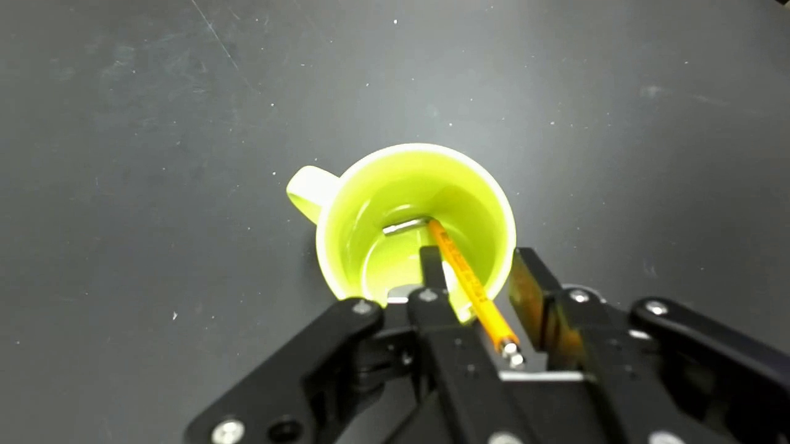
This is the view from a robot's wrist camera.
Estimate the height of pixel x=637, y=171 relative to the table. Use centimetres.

0.0

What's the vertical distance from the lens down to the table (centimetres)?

28.3

